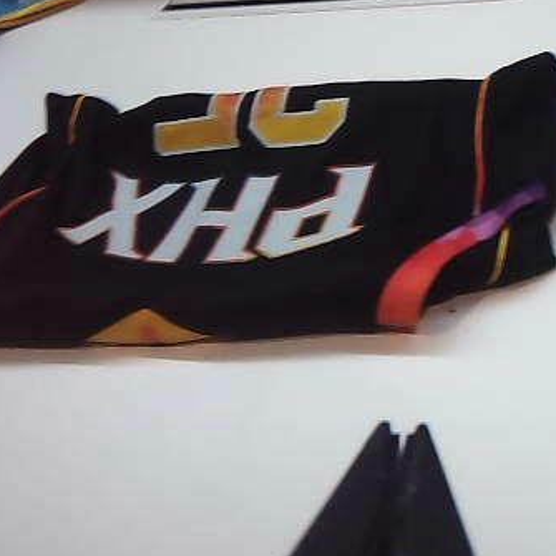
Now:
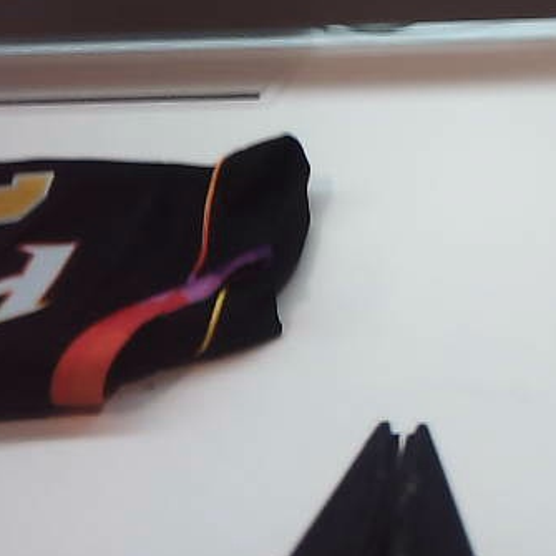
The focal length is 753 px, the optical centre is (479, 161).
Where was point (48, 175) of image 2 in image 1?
[344, 100]
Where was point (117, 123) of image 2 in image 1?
[384, 22]
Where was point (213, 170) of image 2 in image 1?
[480, 86]
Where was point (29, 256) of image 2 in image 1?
[338, 177]
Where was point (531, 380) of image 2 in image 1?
out of view
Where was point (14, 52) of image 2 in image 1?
out of view
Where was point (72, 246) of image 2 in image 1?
[371, 167]
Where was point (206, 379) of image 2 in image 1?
[497, 307]
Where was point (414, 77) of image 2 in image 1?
out of view
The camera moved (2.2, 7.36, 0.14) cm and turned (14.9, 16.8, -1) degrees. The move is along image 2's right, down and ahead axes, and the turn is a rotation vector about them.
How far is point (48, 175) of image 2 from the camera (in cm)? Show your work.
Match in image 1: (344, 100)
Lens distortion: small
Without the rotation = (344, 100) rotated by (-14.9, -16.8, 1) degrees = (90, 298)
Shift in y = 298 - 175 = 123 px
Pixels from centre = 298 - 161 = 137 px
Depth = (focal length · move down - pixels from centre · move ahead) / shift = (753 · 7.36 - 137 · 0.14) / 123 = (5542.08 - 19.18) / 123 = 5522.9 / 123 = 44.9 cm
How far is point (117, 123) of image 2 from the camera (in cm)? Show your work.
Match in image 1: (384, 22)
Lens distortion: small
Without the rotation = (384, 22) rotated by (-14.9, -16.8, 1) degrees = (147, 214)
Shift in y = 214 - 123 = 91 px
Pixels from centre = 214 - 161 = 53 px
Depth = (focal length · move down - pixels from centre · move ahead) / shift = (753 · 7.36 - 53 · 0.14) / 91 = (5542.08 - 7.42) / 91 = 5534.66 / 91 = 60.8 cm
